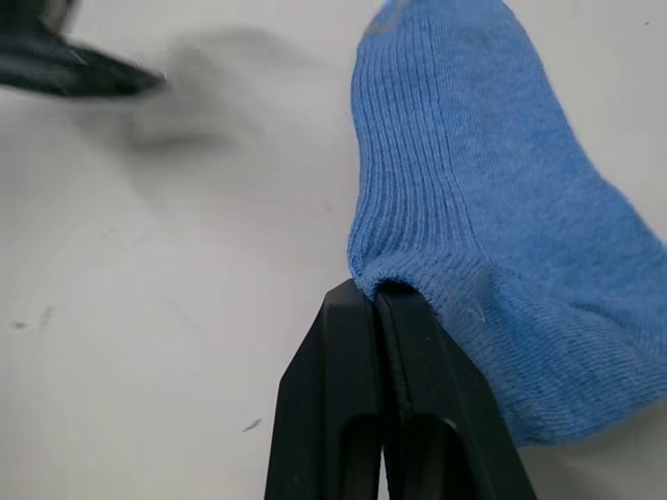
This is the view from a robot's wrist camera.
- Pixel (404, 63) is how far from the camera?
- About 16.7 centimetres.
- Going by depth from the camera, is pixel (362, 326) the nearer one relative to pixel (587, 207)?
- Yes.
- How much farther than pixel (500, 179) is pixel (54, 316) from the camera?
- About 5.0 centimetres.
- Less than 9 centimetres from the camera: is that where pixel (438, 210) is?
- No.
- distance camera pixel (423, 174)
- About 13.9 centimetres.
